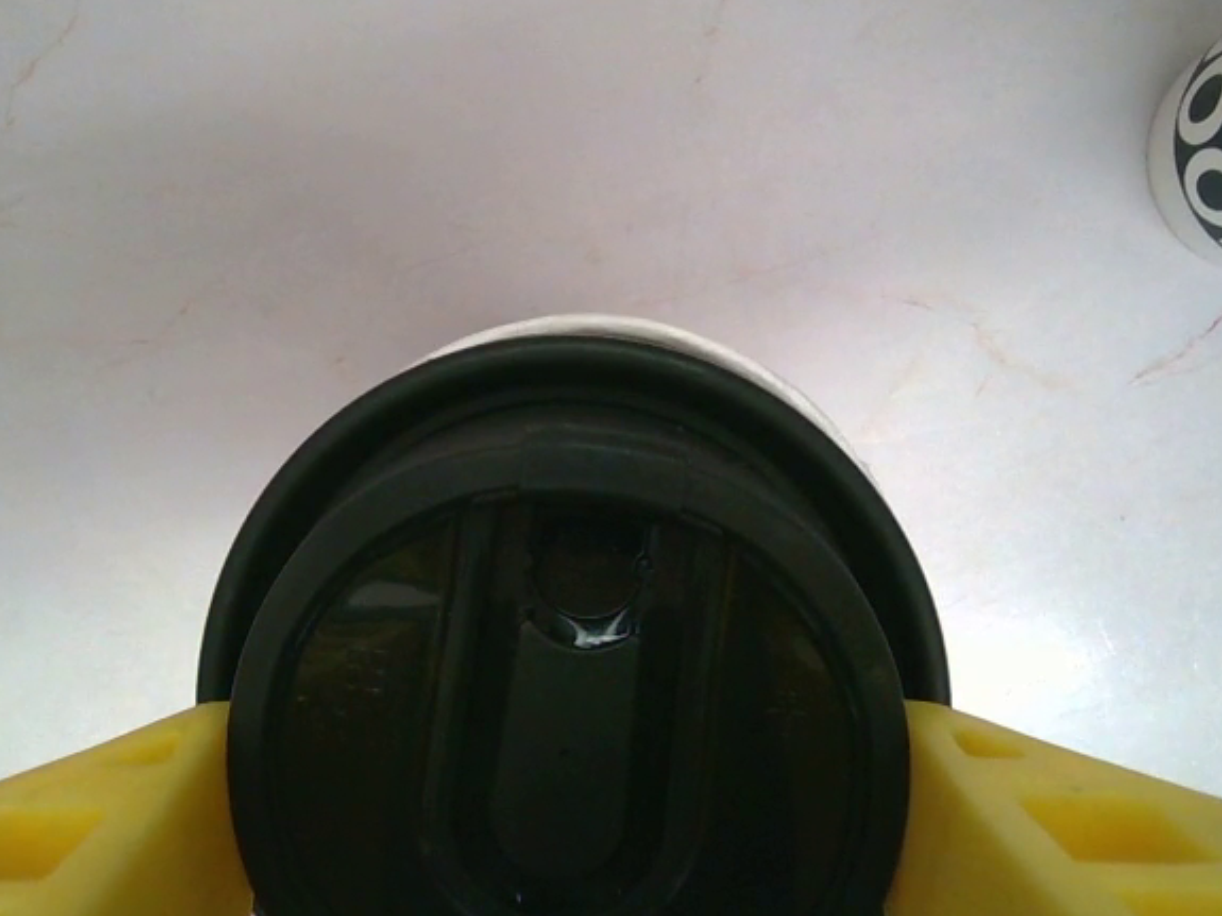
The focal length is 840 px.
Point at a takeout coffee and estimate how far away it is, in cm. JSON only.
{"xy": [564, 670], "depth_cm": 8.2}
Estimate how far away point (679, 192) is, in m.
0.214
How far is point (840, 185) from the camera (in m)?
0.214
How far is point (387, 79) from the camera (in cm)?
21.3
